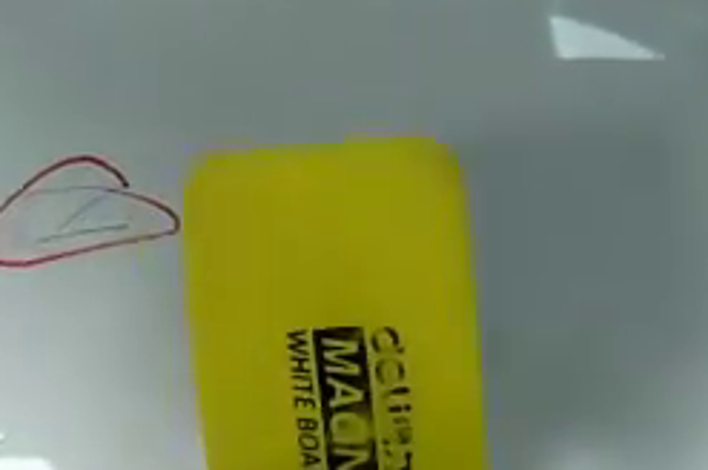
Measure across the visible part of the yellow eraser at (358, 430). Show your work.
Physical size ≈ 4.6 cm
Endpoints: (204, 442), (479, 421)
Size in pixels = √((479 - 204)² + (442 - 421)²) = 276 px
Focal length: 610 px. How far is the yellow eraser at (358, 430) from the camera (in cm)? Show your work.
Depth = focal length × physical size / size in pixels = 610 × 4.6 / 276 = 10.2 cm
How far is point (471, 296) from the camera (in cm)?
9.8
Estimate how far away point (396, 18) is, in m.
0.163
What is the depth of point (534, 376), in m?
0.152
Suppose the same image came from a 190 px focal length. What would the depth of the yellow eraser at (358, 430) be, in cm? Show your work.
Depth = focal length × physical size / size in pixels = 190 × 4.6 / 276 = 3.2 cm
